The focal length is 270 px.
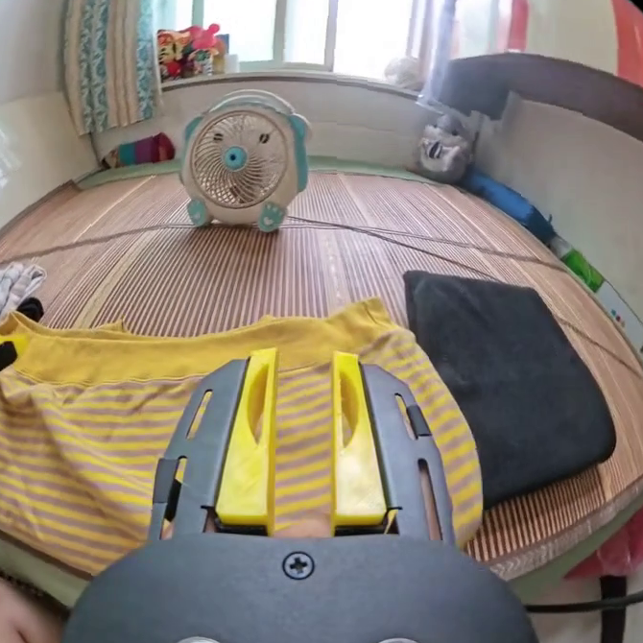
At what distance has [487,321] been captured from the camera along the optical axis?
48.7cm

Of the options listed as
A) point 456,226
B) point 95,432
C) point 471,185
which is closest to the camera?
point 95,432

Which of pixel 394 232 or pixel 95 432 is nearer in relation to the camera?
pixel 95 432

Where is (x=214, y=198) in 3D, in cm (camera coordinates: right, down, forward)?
(-31.1, -37.6, 73.2)

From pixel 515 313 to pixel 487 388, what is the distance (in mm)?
245

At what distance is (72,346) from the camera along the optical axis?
0.381 metres

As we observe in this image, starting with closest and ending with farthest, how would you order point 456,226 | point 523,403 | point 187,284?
point 523,403, point 187,284, point 456,226

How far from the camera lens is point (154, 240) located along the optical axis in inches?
28.42

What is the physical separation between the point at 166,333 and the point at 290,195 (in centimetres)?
51.3

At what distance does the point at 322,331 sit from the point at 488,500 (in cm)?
35.4

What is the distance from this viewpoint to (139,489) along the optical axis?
216mm

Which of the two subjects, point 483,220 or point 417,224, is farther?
point 483,220

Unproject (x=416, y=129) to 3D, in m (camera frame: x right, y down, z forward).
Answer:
(0.718, -1.484, 1.732)

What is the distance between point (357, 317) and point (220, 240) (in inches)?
19.74

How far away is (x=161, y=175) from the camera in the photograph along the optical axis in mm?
1380

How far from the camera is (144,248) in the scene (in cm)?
68.7

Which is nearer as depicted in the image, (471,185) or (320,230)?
(320,230)

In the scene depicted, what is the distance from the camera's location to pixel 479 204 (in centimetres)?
139.5

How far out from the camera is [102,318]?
1.542 feet

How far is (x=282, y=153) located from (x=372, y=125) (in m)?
1.531

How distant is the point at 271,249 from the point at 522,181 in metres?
1.890

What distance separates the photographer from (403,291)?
2.015 feet

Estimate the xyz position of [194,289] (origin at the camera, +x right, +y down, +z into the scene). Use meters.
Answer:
(-0.281, -0.078, 0.561)
